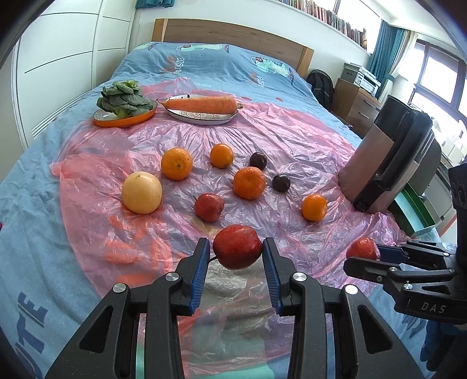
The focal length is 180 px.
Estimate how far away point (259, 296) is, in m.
0.15
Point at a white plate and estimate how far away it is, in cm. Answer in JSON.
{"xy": [192, 117], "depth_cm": 37.0}
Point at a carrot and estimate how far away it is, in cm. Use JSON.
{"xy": [206, 104], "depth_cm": 38.2}
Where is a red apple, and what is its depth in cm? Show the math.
Pixel: (237, 246)
Endpoints: (217, 257), (257, 236)
Span in the image = sqrt((257 - 217)^2 + (257 - 236)^2) = 45 px
True span ≈ 2.9 cm
Distance = focal length * true span / span in the image = 180 * 2.9 / 45 = 11.6 cm
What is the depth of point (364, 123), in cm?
148.9
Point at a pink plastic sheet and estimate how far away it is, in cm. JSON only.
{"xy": [235, 331], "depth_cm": 12.5}
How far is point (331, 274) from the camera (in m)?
0.18
